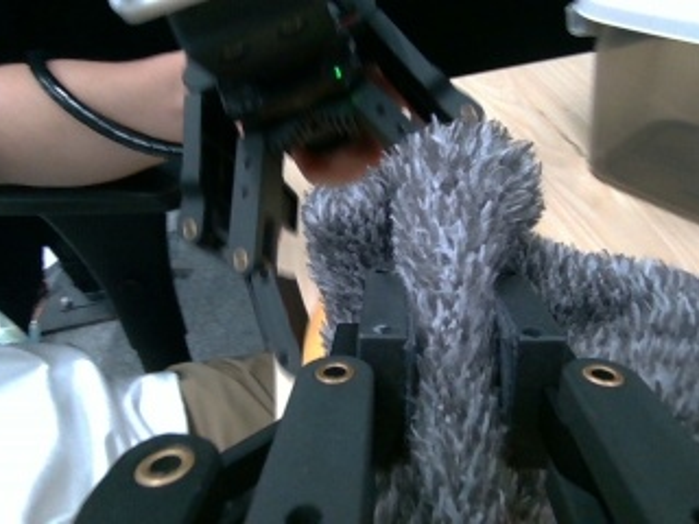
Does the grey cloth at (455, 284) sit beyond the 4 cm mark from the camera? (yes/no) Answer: Yes
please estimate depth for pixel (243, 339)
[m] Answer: 1.242 m, roughly.
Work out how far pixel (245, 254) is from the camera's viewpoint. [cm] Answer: 16.4 cm.
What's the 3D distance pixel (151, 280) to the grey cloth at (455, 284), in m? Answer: 0.463 m
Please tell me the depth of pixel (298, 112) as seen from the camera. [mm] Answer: It's about 170 mm away.
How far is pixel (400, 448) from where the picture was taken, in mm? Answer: It's 74 mm away.
